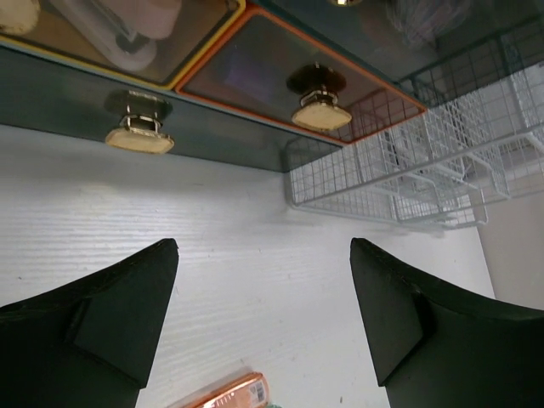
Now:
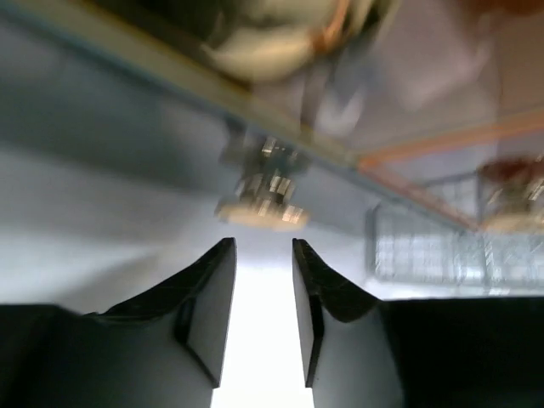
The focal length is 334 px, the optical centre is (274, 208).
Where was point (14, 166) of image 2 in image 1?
out of view
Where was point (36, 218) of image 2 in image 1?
out of view
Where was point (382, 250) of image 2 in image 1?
[296, 181]
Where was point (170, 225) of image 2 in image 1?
[88, 166]
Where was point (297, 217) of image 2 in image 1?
[166, 140]
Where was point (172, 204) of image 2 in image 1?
[88, 152]
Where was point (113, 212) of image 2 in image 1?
[42, 158]
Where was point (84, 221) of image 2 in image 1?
[21, 164]
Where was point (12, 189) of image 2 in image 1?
out of view
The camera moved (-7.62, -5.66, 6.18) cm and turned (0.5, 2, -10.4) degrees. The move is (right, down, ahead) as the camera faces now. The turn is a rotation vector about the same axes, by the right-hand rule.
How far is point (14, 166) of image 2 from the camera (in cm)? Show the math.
Match in image 1: out of view, so can't triangulate
Depth ≈ 11.4 cm
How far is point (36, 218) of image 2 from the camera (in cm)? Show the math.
Match in image 1: out of view, so can't triangulate
Depth ≈ 11.7 cm
